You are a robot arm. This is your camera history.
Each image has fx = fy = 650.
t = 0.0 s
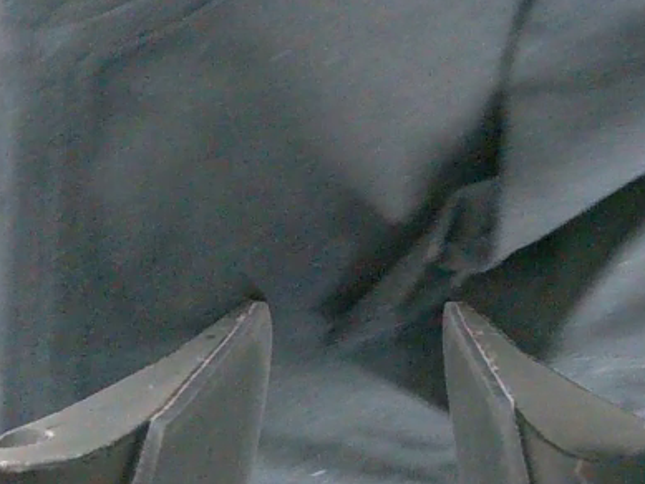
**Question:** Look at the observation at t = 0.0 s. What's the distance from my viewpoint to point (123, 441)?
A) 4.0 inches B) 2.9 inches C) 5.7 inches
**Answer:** B

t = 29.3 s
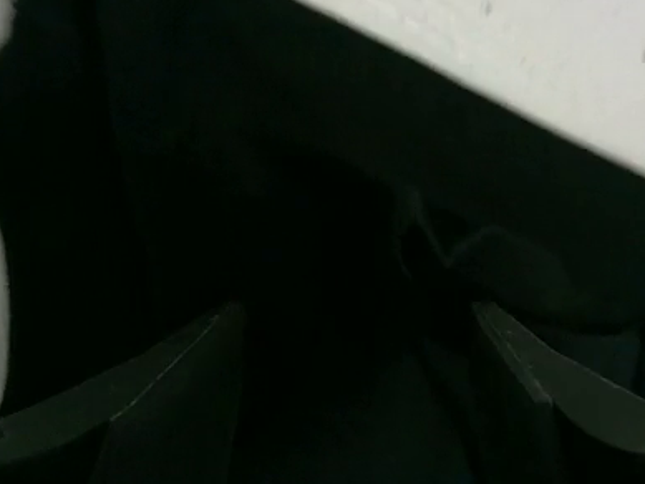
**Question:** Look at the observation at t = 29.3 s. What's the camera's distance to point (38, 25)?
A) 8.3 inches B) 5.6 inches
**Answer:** B

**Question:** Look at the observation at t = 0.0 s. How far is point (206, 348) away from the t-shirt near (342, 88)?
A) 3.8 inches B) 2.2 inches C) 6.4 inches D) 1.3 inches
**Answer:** B

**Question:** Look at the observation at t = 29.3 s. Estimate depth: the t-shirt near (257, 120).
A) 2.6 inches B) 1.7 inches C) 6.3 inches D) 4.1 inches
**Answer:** C

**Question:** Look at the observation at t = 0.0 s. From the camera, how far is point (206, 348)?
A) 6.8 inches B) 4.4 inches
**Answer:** B

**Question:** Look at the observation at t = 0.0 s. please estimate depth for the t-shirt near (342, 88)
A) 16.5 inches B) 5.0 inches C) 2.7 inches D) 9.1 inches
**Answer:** B

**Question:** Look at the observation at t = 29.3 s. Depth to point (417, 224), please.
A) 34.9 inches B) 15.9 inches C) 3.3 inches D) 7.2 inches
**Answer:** D

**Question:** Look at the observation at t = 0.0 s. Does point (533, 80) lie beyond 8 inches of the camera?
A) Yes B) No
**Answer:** B

